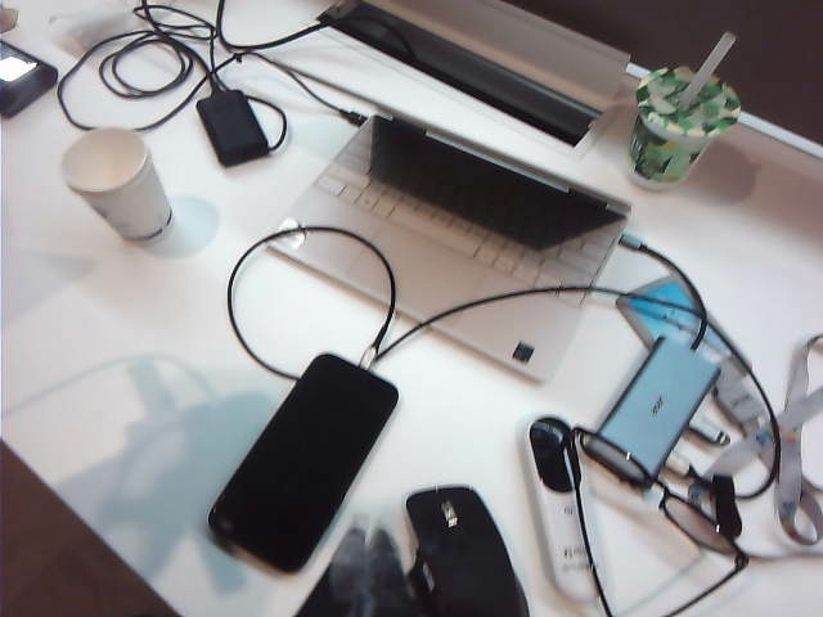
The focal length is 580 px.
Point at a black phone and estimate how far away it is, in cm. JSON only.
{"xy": [305, 456], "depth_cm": 45.3}
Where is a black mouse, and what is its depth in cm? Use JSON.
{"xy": [464, 552], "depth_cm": 39.0}
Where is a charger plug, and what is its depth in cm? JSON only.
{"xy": [372, 361], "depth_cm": 49.8}
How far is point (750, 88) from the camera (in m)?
0.593
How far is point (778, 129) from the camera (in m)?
0.639
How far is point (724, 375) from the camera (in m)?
0.487
